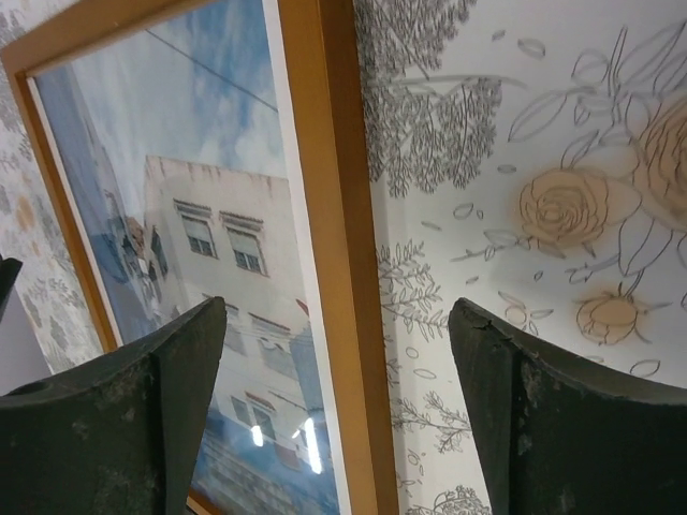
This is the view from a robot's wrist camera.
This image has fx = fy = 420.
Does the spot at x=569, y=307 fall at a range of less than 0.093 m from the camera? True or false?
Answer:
False
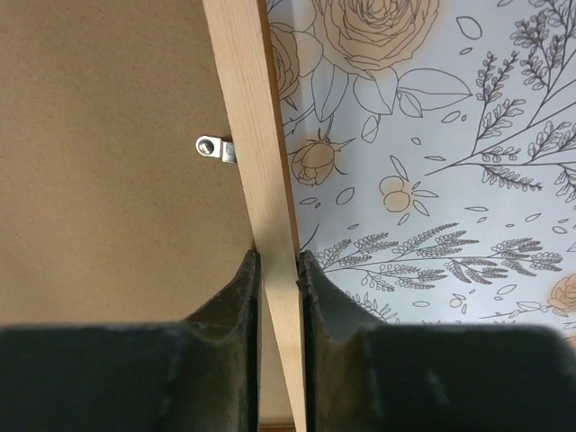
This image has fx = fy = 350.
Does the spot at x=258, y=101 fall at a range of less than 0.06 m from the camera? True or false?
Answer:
False
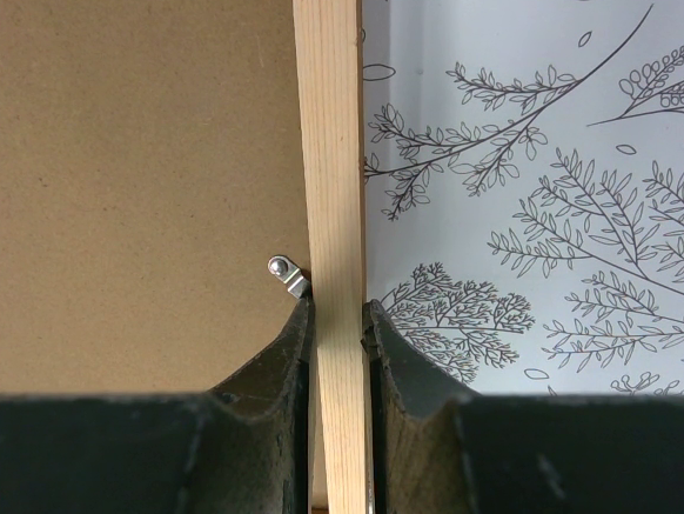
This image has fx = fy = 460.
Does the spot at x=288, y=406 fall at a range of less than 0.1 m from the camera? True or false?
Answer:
True
